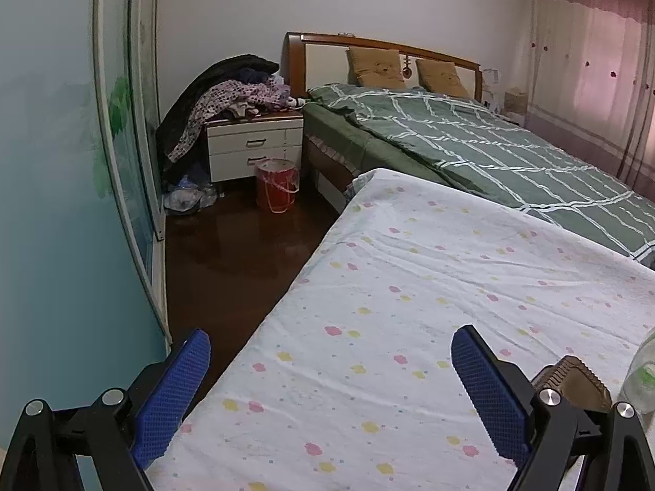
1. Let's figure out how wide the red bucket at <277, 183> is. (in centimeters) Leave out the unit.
23.5
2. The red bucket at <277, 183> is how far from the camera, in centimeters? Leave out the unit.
172.5
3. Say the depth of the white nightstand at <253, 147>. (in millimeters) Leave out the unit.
1755
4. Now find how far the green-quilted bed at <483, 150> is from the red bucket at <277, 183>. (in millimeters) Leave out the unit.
1113
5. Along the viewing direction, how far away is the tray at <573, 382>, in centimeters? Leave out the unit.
14.2
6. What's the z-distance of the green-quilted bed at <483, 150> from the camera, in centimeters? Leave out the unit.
134.1
